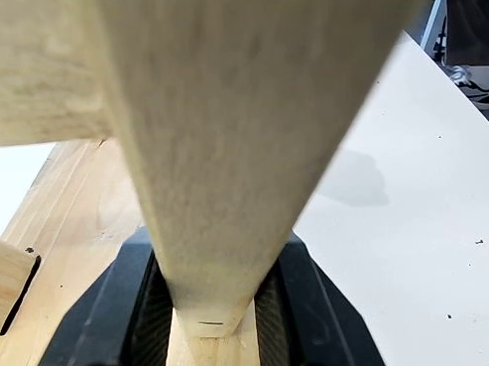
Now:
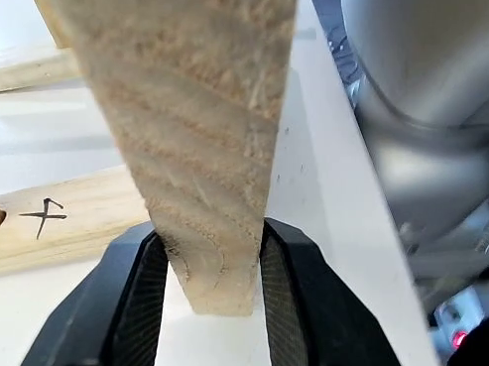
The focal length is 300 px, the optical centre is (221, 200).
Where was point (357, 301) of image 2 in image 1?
on the gripper
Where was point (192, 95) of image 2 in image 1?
moved
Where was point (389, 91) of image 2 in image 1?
out of view
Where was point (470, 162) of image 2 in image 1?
out of view
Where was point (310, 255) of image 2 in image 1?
on the gripper
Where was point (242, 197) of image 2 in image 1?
moved
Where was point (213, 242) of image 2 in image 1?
moved
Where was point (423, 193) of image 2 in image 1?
out of view
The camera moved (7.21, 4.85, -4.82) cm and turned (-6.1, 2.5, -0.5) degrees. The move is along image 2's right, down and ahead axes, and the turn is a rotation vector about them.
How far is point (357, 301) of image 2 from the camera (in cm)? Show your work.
Same point in image 1: it moves with the camera, so can't triangulate
Estimated depth ~ 6.2 cm
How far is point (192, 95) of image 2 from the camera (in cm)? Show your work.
Same point in image 1: it moved, so can't triangulate
Estimated depth ~ 5.0 cm
